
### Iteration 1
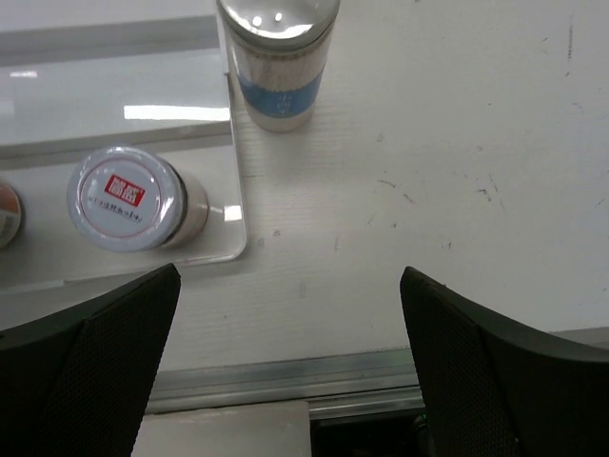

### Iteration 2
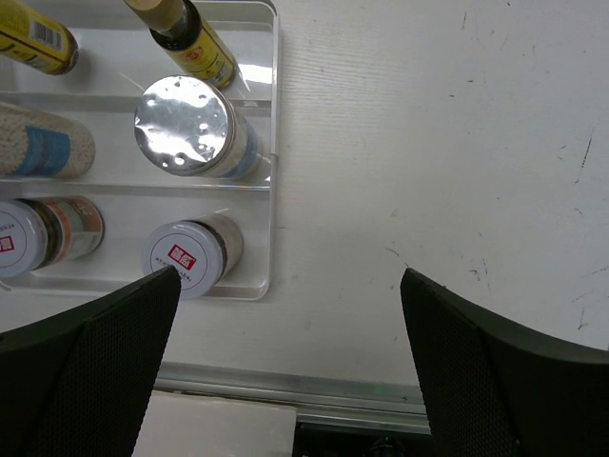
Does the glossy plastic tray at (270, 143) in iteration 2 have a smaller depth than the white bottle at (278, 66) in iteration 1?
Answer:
No.
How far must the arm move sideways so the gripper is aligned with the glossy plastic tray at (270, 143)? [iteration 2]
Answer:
Left 25 mm.
